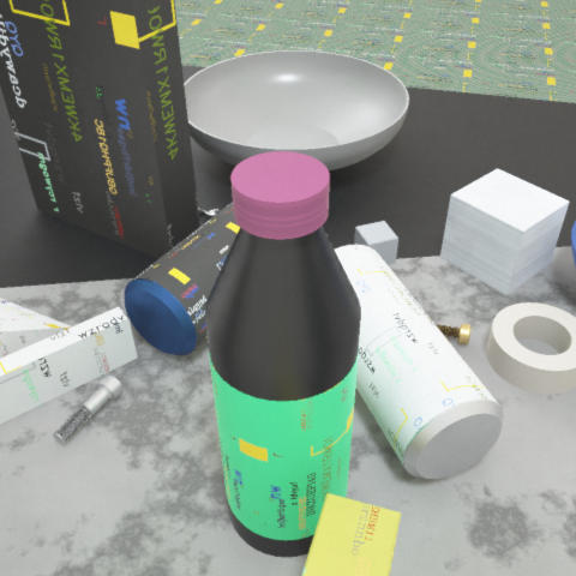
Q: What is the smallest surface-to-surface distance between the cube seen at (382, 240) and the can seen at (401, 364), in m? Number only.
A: 0.032
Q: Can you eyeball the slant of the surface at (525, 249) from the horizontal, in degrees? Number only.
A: 89
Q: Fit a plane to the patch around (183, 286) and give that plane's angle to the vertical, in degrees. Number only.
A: 61
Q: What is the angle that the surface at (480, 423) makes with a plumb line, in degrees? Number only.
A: 0
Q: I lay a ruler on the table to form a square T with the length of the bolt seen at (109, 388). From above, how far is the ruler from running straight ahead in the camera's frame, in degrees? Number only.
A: 60
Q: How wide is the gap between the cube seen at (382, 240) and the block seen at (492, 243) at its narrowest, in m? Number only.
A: 0.032
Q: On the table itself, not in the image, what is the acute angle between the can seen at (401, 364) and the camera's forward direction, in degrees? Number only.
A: 20
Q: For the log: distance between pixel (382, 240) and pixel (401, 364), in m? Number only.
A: 0.141
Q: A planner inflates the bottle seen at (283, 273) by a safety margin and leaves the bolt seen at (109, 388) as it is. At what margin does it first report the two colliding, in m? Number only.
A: 0.084
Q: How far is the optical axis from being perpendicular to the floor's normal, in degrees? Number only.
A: 40
